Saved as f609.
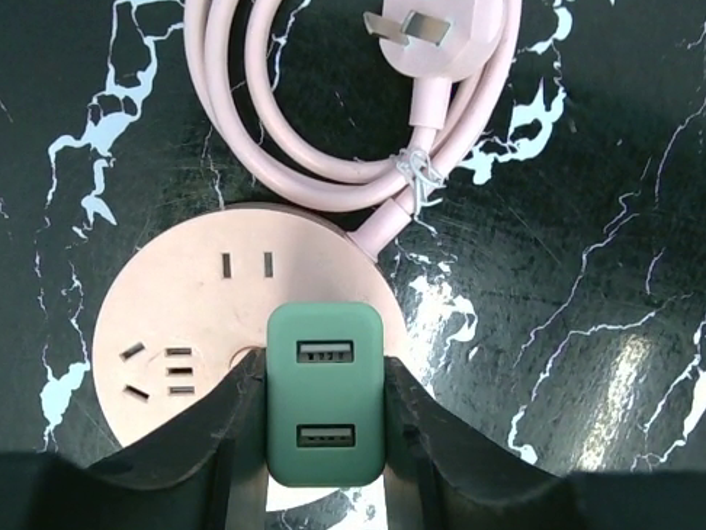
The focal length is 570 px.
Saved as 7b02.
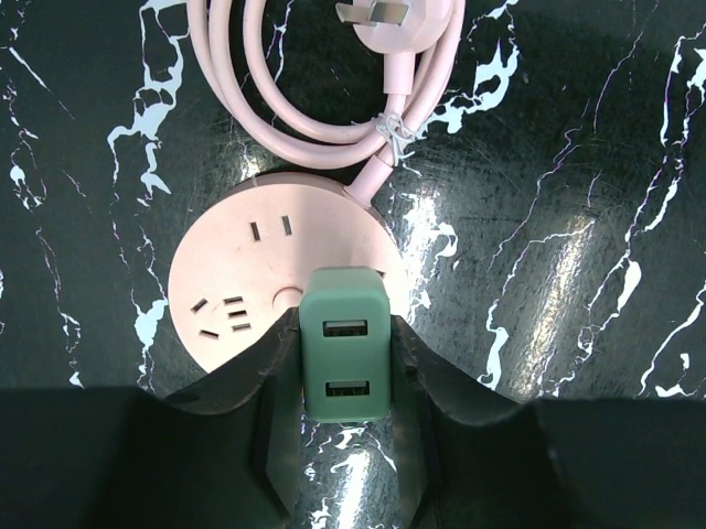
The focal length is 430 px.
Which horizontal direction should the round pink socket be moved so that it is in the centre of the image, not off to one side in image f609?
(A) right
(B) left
A
